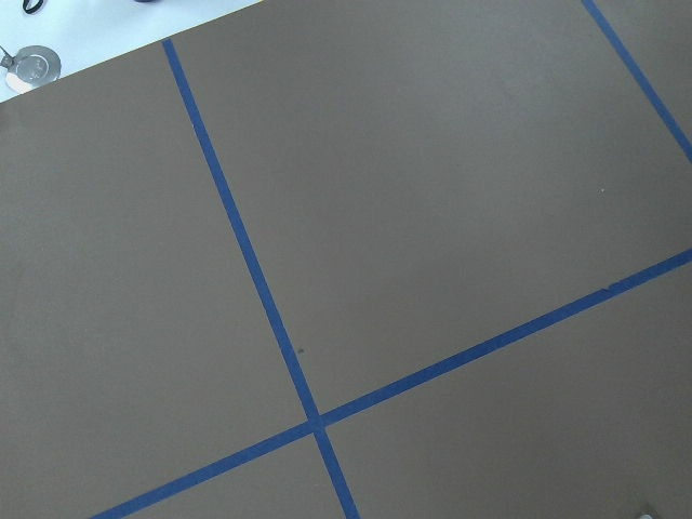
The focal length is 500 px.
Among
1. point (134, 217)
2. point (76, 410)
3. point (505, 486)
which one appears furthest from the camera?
point (134, 217)

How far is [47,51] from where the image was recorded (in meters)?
0.621

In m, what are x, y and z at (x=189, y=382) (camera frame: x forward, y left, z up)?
(0.423, 0.132, -0.102)

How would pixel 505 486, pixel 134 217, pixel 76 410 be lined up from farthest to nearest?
pixel 134 217
pixel 76 410
pixel 505 486

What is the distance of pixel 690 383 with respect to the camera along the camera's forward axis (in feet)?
1.340

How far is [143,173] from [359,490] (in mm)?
340

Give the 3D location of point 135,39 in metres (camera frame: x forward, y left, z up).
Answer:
(0.621, 0.261, 0.276)

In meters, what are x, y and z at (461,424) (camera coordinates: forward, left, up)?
(0.407, -0.093, -0.132)

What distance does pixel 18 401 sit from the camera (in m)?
0.424

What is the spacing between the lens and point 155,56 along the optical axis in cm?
50.2

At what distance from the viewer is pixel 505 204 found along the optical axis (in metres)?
0.451

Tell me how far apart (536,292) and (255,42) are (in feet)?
1.182

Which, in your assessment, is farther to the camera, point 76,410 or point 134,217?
point 134,217

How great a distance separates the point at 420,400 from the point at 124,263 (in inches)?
11.23

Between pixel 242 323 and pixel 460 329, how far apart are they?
0.611 feet

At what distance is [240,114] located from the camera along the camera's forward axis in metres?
0.483

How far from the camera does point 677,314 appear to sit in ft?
1.386

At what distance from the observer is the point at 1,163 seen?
479 mm

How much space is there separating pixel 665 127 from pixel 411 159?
9.37 inches

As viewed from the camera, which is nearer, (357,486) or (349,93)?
(357,486)

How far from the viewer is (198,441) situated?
0.411m

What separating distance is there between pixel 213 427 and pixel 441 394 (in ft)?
0.623

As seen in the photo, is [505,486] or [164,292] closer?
[505,486]
